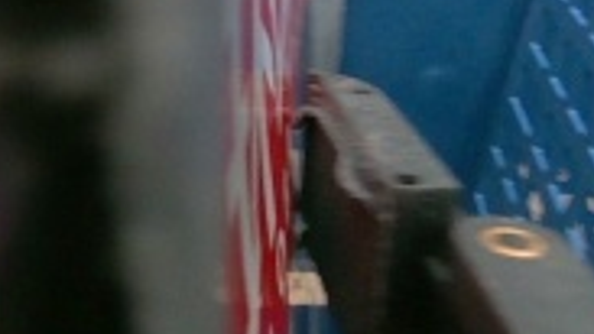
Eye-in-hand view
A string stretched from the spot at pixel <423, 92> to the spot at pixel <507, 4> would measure 3.9 cm.
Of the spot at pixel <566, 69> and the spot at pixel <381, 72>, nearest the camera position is the spot at pixel <566, 69>.
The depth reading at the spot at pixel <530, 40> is 22.3 cm.
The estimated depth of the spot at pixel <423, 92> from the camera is 24.8 cm.
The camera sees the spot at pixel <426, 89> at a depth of 24.7 cm.
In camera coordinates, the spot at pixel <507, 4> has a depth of 22.9 cm.
